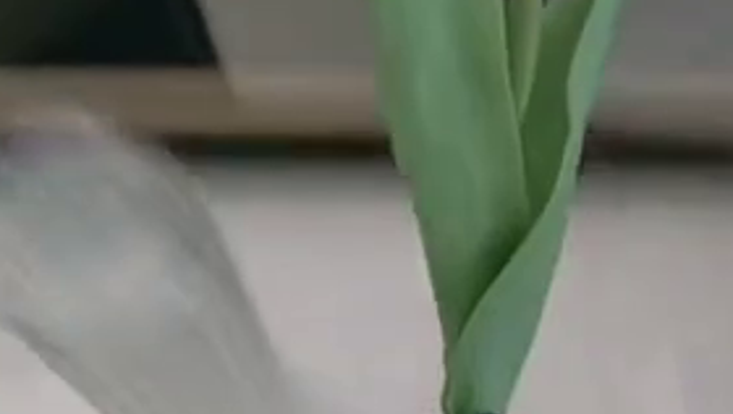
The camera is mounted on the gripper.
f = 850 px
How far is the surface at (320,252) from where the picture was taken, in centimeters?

33.2 cm.

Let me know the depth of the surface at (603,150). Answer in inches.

14.0 in.

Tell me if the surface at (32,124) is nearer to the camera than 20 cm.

No.

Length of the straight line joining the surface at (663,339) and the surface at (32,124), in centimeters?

27.7 cm.

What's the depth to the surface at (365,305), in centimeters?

32.2 cm.

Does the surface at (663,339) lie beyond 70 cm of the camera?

No.

